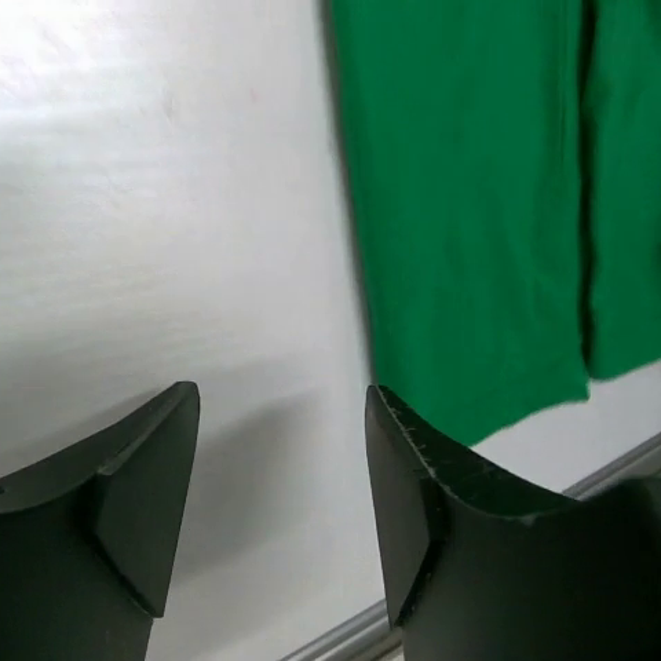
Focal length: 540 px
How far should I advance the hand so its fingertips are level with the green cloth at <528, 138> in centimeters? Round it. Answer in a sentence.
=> Along where the gripper points, the separation between its tips and the green cloth at <528, 138> is 12 centimetres.
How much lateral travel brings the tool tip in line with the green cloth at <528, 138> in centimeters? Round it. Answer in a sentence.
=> With respect to the gripper tips, the lateral displacement of the green cloth at <528, 138> is 10 centimetres right.
